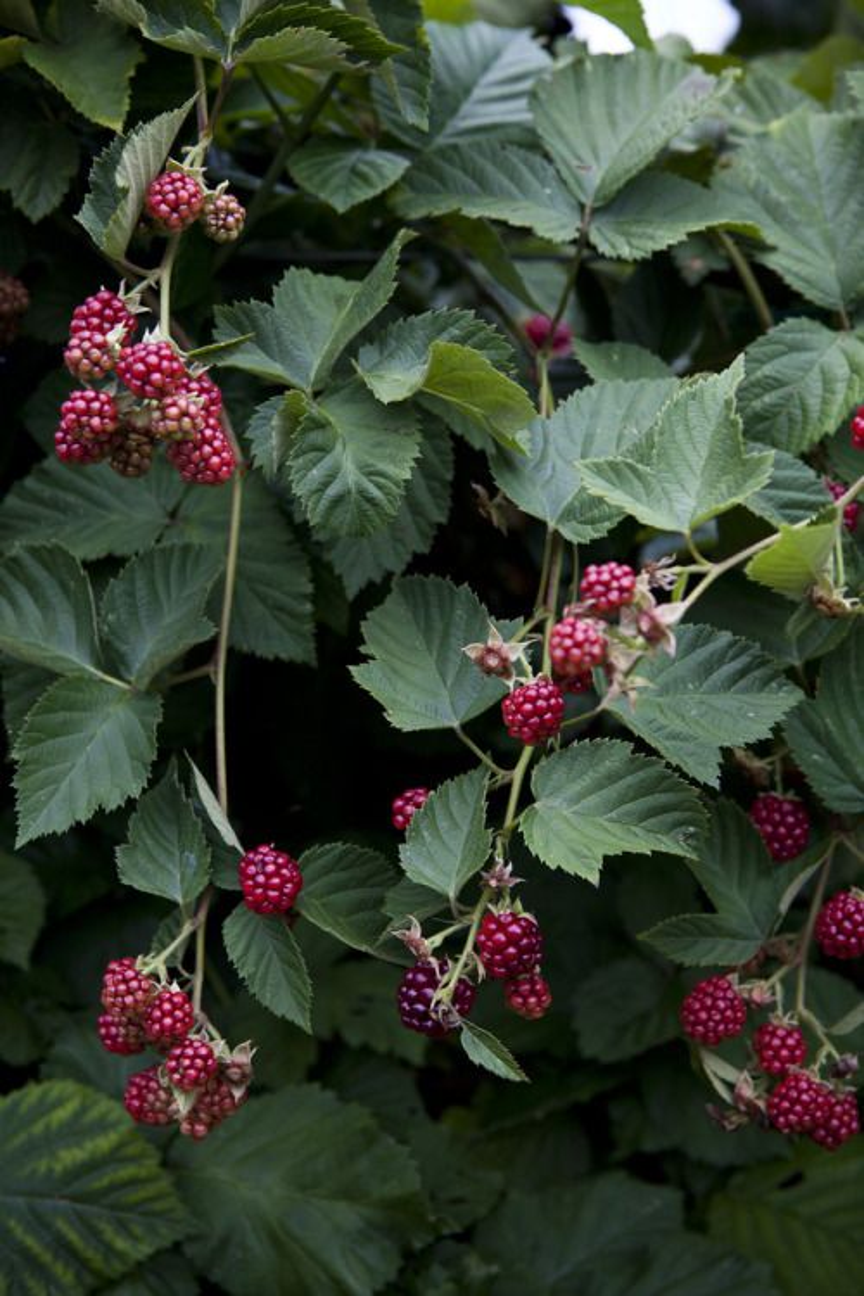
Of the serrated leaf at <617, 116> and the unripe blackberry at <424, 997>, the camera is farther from the serrated leaf.
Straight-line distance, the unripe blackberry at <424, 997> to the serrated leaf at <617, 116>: 30 centimetres.
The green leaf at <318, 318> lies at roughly 62 centimetres from the camera.
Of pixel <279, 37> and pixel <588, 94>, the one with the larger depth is pixel <588, 94>.
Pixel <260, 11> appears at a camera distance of 62 centimetres.
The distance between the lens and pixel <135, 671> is 62 centimetres.
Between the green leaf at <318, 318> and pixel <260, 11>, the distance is 9 centimetres.
